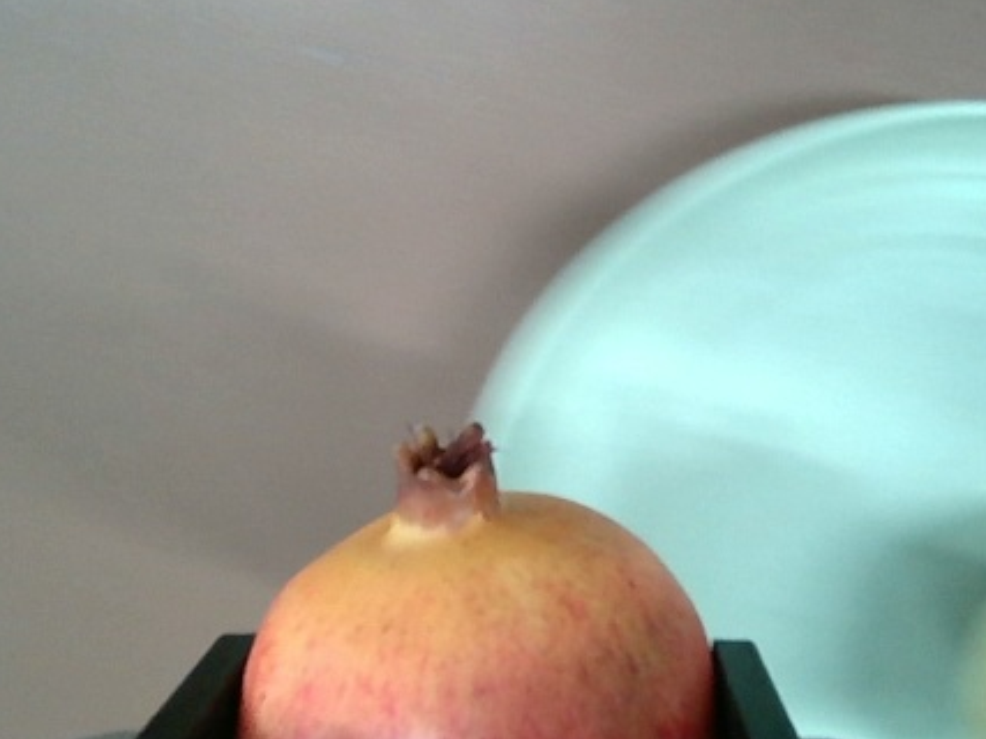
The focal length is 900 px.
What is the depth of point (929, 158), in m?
0.204
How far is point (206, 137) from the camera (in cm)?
23.5
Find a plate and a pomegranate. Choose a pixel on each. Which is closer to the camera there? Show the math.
Plate: pixel (913, 352), depth ≈ 22.4 cm
Pomegranate: pixel (479, 700), depth ≈ 11.3 cm
Comparison: 11.3 < 22.4
Closer: pomegranate
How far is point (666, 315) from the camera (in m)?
0.224
